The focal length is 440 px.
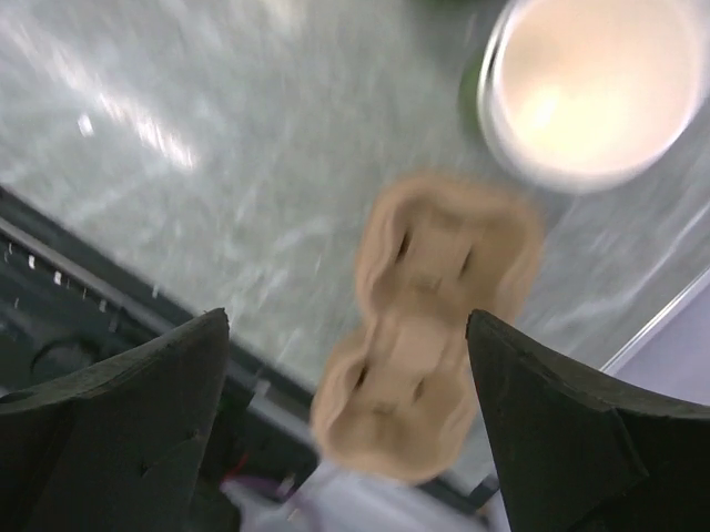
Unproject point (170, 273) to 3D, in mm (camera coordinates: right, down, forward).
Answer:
(-146, 7, 329)

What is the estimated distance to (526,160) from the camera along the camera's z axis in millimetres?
186

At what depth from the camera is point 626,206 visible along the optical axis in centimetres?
32.4

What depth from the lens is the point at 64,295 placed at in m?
0.33

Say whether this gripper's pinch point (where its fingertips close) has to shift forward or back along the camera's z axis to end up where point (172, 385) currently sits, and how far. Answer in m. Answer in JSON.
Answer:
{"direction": "back", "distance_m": 0.044}

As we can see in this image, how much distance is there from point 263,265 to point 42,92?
186 mm

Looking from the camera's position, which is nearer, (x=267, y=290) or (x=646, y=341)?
(x=267, y=290)

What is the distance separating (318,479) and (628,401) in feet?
1.20

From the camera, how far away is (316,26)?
0.28 meters

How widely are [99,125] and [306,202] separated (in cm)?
15.0

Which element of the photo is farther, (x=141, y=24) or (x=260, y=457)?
(x=260, y=457)

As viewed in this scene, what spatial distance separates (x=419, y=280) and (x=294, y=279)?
3.76 inches

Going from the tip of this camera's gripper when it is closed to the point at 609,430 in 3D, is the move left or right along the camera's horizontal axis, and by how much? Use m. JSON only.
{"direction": "right", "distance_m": 0.041}

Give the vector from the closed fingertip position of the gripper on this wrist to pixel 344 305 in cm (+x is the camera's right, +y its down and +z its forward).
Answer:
(-0.9, 1.4, 19.1)

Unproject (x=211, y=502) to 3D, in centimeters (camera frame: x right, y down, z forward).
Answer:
(-9.3, 14.6, 26.4)

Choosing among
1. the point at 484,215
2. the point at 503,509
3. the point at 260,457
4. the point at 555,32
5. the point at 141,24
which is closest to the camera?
the point at 555,32

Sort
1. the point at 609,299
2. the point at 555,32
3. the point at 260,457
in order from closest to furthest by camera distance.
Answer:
the point at 555,32
the point at 609,299
the point at 260,457

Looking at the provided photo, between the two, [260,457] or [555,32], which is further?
[260,457]

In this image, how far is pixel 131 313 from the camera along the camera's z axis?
1.110 ft

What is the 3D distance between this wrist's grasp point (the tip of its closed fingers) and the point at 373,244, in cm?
11.5

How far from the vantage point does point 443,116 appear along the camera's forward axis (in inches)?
11.85

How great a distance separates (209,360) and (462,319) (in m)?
0.20

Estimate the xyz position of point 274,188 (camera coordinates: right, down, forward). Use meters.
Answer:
(-0.063, -0.053, 0.312)

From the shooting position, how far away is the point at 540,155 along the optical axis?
0.607 ft

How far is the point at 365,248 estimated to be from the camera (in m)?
0.26

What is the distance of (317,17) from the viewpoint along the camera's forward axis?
11.04 inches

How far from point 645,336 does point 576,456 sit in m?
0.35
